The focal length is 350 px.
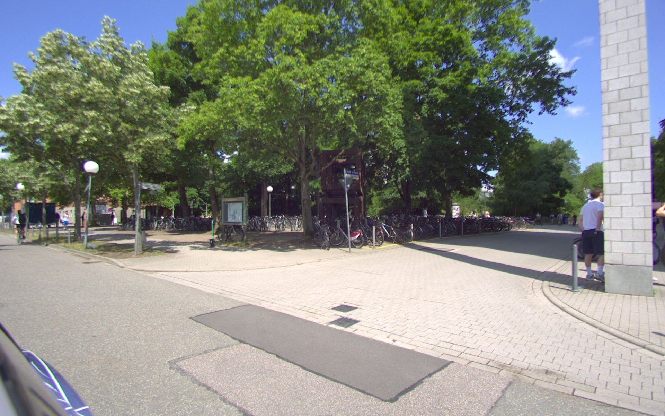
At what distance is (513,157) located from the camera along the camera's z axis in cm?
2239

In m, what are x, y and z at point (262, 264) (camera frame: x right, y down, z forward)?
(-2.05, 1.76, 10.87)

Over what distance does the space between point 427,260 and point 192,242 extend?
1403cm

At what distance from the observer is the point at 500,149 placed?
20591mm

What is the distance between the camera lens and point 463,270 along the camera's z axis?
29.7 feet

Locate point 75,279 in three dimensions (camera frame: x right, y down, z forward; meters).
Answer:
(-6.37, 1.79, 8.74)

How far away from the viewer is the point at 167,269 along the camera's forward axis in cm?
1027

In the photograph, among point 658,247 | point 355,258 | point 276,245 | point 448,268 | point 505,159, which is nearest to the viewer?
point 658,247

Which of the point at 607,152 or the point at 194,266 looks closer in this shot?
the point at 607,152

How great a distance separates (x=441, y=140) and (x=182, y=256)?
13364 mm

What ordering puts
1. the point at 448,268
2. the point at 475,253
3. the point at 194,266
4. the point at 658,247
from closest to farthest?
1. the point at 658,247
2. the point at 448,268
3. the point at 194,266
4. the point at 475,253

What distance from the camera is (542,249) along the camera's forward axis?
46.8 feet

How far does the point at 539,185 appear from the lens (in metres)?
47.6

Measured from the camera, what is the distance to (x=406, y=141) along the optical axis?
45.7ft

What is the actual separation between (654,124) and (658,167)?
70 centimetres

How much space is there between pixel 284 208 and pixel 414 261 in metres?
40.7

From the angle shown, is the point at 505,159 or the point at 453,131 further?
the point at 505,159

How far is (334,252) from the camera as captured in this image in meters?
13.1

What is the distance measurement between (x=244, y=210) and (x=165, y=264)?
4494mm

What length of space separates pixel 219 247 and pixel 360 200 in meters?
7.73

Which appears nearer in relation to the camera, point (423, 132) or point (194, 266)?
point (194, 266)

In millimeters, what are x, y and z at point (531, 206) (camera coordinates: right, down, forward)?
(27599, -90, 46817)

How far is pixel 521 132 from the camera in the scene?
2511 cm
